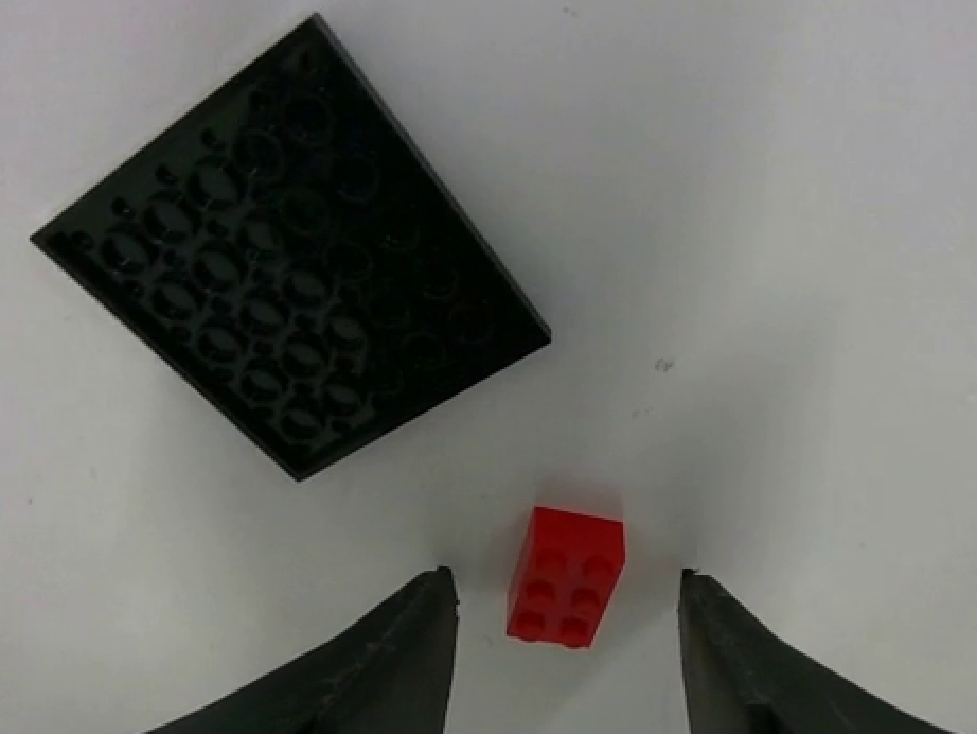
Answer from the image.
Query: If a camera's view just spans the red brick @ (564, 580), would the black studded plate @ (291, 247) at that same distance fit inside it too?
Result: no
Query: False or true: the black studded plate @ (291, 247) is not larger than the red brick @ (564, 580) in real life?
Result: false
